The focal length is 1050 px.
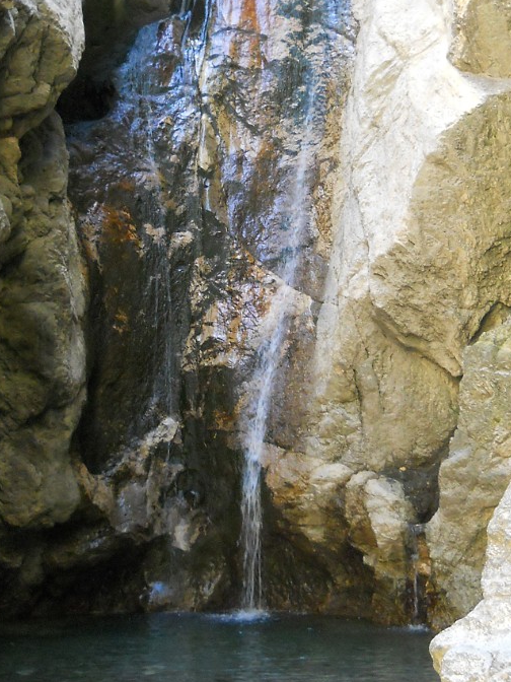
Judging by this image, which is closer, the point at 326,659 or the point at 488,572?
the point at 488,572

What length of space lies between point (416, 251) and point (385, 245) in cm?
34

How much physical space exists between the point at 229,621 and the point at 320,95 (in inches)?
235

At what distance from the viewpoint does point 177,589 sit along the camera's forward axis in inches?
446

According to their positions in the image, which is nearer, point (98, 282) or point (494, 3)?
point (494, 3)

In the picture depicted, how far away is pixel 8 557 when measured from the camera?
10.8 metres

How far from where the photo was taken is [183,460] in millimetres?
11526

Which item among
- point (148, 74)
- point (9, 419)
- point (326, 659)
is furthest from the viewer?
point (148, 74)

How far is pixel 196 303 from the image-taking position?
11773 millimetres

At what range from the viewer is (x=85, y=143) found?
12.0m

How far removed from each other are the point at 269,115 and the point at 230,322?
8.29 ft

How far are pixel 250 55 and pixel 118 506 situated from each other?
18.3ft

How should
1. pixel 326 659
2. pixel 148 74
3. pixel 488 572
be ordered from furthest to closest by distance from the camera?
pixel 148 74
pixel 326 659
pixel 488 572

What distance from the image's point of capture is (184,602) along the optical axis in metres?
11.3

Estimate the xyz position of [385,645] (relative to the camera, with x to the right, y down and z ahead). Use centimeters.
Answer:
(112, 262, 916)

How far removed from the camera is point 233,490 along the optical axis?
37.3 ft

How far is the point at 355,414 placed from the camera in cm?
1087

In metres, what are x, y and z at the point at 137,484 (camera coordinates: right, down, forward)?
(-1.28, 1.55, 11.37)

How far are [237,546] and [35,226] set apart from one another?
4.02m

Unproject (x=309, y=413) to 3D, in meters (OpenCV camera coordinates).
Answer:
(0.57, 0.76, 11.12)

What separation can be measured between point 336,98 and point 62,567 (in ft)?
19.9

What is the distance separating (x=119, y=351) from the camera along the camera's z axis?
11506 millimetres
